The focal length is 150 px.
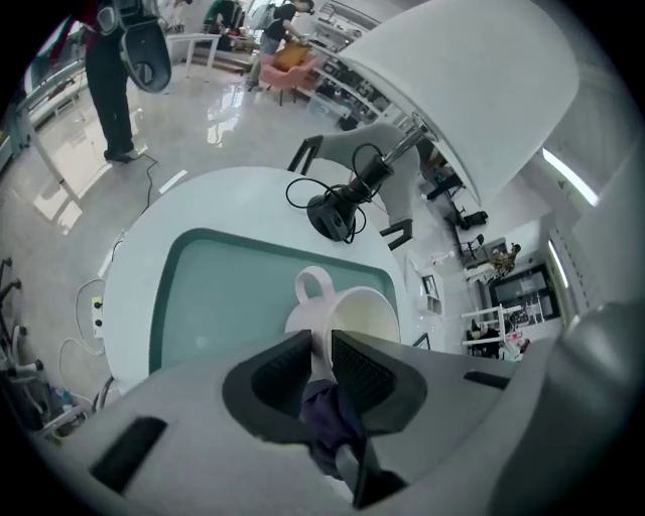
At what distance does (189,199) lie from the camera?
0.156 m

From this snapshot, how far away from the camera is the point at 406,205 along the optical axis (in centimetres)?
57.2

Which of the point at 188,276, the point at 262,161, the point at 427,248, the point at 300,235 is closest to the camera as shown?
the point at 188,276

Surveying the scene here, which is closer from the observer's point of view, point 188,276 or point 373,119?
point 188,276

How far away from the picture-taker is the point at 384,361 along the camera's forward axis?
62 mm

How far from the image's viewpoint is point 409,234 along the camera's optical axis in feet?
1.661

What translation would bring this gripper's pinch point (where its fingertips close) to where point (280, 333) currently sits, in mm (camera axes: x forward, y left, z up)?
(51, 56, -33)

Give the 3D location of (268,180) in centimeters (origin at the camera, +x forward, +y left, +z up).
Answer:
(23.2, 9.0, 12.9)

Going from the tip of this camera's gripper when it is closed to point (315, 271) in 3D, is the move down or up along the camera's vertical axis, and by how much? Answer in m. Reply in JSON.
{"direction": "up", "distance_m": 0.041}

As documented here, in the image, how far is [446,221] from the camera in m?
3.480

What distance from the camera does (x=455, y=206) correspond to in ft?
10.796

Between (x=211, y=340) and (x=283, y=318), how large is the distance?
82 mm

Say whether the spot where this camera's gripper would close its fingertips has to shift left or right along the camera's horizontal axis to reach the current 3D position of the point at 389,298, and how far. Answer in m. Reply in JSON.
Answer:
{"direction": "right", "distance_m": 0.118}

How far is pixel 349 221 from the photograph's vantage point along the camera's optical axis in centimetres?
24.1

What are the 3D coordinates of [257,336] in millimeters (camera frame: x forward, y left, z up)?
(148, 70, -86)

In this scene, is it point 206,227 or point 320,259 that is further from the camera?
point 320,259

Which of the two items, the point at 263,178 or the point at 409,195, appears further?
the point at 409,195

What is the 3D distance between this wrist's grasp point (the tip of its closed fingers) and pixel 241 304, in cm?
10.5

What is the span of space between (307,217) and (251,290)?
0.143m

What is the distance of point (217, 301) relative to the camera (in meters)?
0.140

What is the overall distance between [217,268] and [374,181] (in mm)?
221

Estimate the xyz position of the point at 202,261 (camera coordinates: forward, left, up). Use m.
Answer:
(0.145, 0.135, -0.005)

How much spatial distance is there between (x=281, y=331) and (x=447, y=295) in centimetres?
281.1

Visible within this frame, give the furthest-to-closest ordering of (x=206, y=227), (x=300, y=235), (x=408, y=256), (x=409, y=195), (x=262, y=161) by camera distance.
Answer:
(x=262, y=161)
(x=408, y=256)
(x=409, y=195)
(x=300, y=235)
(x=206, y=227)

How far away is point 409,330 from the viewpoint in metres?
0.275

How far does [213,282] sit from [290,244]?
0.357ft

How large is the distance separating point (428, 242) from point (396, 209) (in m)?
2.174
